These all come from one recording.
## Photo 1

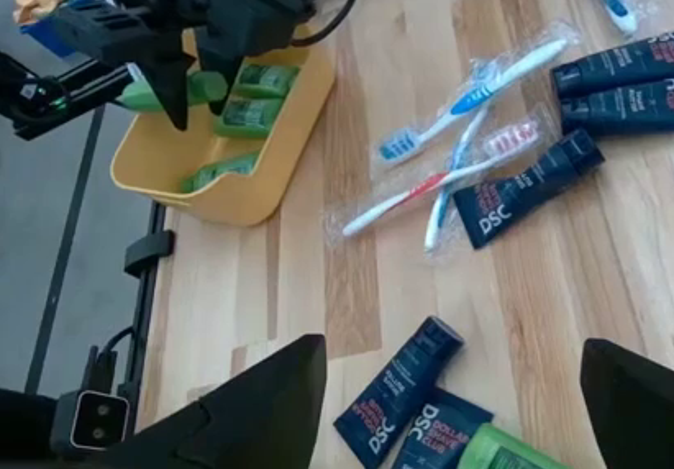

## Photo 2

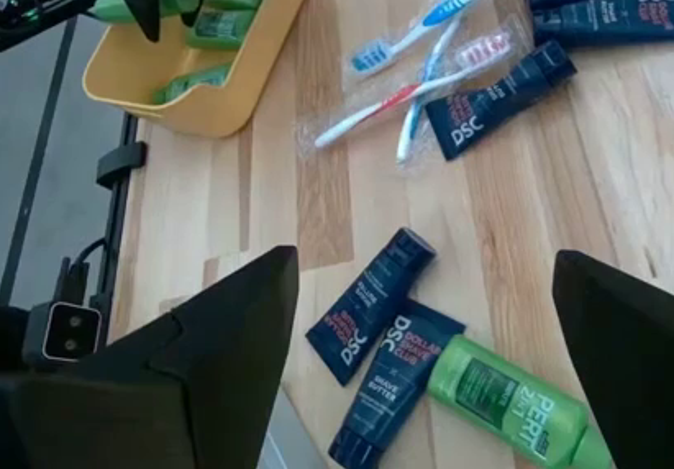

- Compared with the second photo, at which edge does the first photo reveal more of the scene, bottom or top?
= top
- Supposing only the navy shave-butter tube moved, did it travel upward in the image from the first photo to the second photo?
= yes
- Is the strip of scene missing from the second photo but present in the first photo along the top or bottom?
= top
